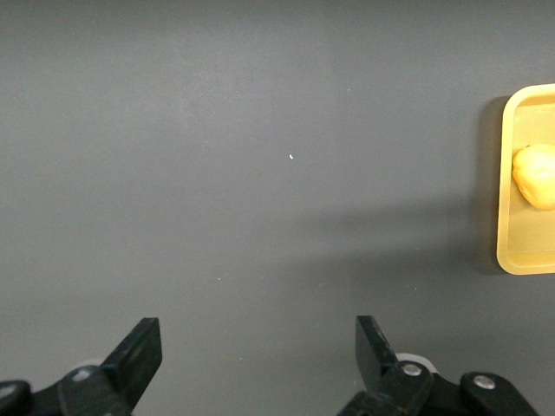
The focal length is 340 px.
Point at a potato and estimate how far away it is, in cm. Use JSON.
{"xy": [537, 176], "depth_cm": 43.0}
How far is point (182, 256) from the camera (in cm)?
51.6
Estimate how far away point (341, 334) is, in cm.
53.6
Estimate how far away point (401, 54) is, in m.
0.451
